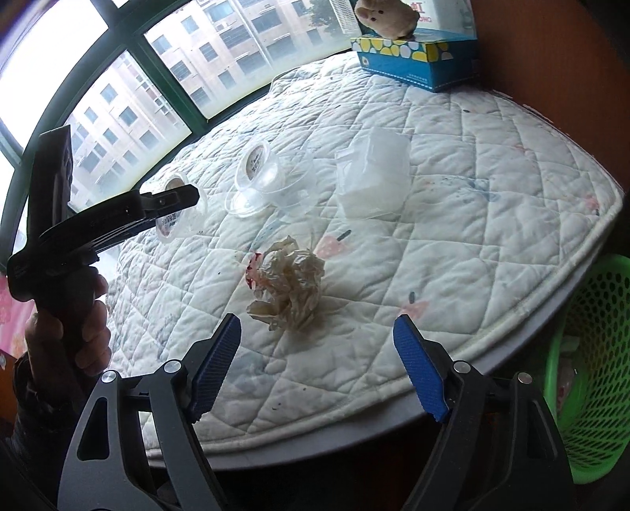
Estimate the camera's range to the crumpled tissue at (289, 285). Answer in a sentence.
Answer: The camera's distance to the crumpled tissue at (289, 285) comes out to 16.9 centimeters.
Please tell me the depth of point (275, 128) as seen from the camera. Tell me briefly.
Answer: From the lens, point (275, 128) is about 40.2 centimeters away.
Which is the more faraway one, point (489, 248) or point (369, 188)? Answer in a sentence.
Answer: Measured from the camera, the farther of point (489, 248) and point (369, 188) is point (369, 188).
Depth estimate for point (283, 147), please. Tell me briefly.
Answer: The distance from the camera to point (283, 147) is 34.6 centimeters.
How much farther away does point (173, 78) sit than point (157, 299)? Answer in a sentence.
Answer: The depth of point (173, 78) exceeds that of point (157, 299) by 16.4 centimeters.
does point (267, 299) sit further than 36 centimeters away from the lens
True or false?
Answer: false
How far is the crumpled tissue at (289, 285) away from point (283, 147)? Answer in a sentence.
Answer: The Euclidean distance from the crumpled tissue at (289, 285) to point (283, 147) measures 25.8 centimeters.
What distance is there between point (157, 299) and point (369, 188)? Tell me briefly.
Answer: The estimated distance from point (369, 188) to point (157, 299) is 30.7 centimeters.
